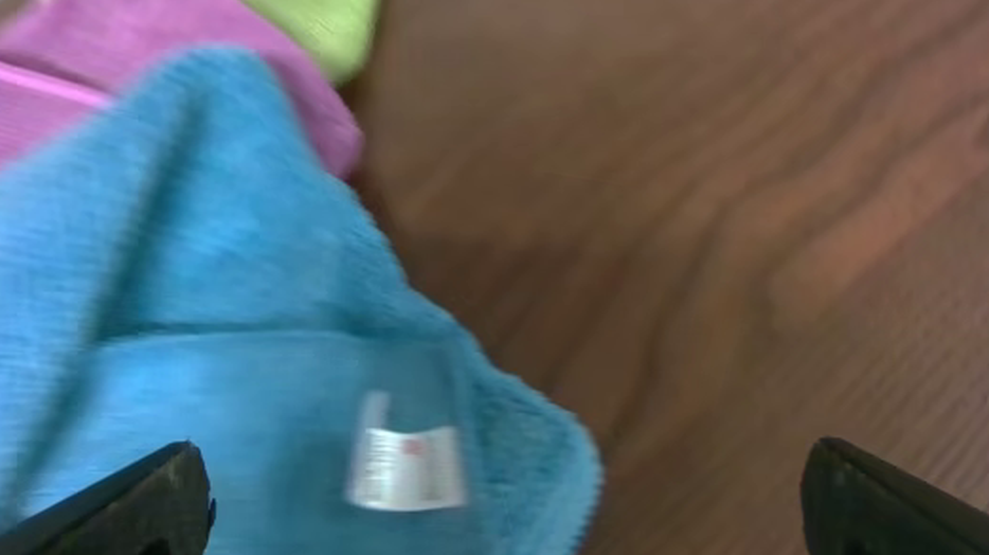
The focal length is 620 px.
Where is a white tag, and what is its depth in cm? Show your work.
Location: (408, 478)
Opposite edges: (355, 468), (459, 468)
Size in pixels = 459 − 355 = 104 px
True size ≈ 2.4 cm
Depth = focal length × true size / size in pixels = 620 × 2.4 / 104 = 14.3 cm
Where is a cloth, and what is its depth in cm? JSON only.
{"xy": [154, 296], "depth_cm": 15.7}
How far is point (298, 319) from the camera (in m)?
0.17
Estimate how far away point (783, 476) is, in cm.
16.3
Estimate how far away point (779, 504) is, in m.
0.16
